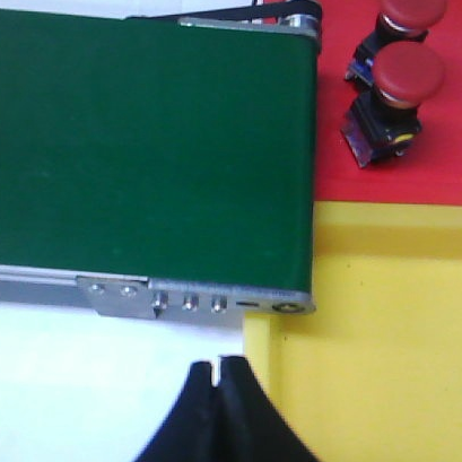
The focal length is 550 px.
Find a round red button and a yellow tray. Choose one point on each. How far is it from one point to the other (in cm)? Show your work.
Round red button: at (407, 69), depth ≈ 29.2 cm
Yellow tray: at (427, 382), depth ≈ 31.3 cm
Difference across the image ≈ 16.9 cm
Depth difference = 31.3 - 29.2 = 2.1 cm
Distance = sqrt(difference across the image^2 + depth difference^2) = sqrt(16.9^2 + 2.1^2) = 17.0 cm
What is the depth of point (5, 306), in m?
0.33
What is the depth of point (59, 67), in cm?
29.4
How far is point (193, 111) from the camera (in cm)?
28.9
